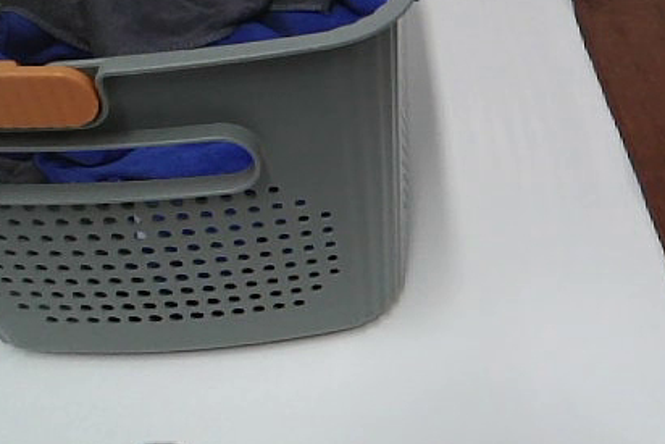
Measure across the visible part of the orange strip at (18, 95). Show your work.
Real span ~ 2.4 cm
Opposite edges: (18, 65), (18, 128)
Span in the image = 128 - 65 = 63 px
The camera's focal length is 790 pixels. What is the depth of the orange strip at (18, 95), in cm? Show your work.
Distance = focal length * real span / span in the image = 790 * 2.4 / 63 = 30.1 cm
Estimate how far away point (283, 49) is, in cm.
28.7
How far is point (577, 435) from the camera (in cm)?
40.4
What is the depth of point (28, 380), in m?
0.426
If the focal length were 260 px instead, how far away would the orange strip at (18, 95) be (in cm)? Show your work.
Distance = focal length * real span / span in the image = 260 * 2.4 / 63 = 9.9 cm
